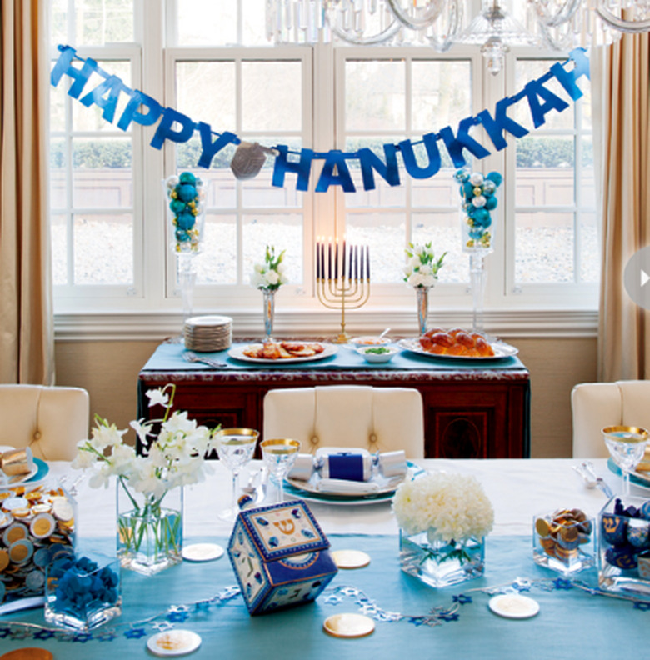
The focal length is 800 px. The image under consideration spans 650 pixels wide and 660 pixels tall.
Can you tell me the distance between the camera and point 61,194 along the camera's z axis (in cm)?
325

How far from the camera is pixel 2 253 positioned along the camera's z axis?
3.02 m

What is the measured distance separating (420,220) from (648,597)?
236cm

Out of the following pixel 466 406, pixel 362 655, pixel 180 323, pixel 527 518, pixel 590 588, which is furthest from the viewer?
pixel 180 323

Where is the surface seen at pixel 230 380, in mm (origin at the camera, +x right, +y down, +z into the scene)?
(-304, 162, 2580)

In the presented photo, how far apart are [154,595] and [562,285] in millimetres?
2595

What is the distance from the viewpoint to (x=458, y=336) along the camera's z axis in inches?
110

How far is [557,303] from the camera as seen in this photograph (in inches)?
131

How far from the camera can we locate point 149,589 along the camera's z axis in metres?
1.13

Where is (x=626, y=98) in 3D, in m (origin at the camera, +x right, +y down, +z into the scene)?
(1.15, -0.88, 3.06)

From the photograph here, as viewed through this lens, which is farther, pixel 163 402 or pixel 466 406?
pixel 466 406

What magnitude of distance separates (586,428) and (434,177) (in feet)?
5.15

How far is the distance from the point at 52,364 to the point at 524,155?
6.79 feet

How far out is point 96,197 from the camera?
3266 millimetres

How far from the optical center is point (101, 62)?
3.24 metres

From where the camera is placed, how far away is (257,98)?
3258 mm

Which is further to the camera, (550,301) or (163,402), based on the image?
(550,301)

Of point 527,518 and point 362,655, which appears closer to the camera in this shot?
point 362,655

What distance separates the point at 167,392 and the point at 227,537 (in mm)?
1274

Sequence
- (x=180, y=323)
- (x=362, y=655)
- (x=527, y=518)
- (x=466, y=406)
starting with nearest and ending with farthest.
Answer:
(x=362, y=655), (x=527, y=518), (x=466, y=406), (x=180, y=323)

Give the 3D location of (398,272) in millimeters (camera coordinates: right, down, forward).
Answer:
(306, -240, 3324)

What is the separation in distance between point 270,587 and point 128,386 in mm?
2348

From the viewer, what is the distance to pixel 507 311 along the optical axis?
322cm
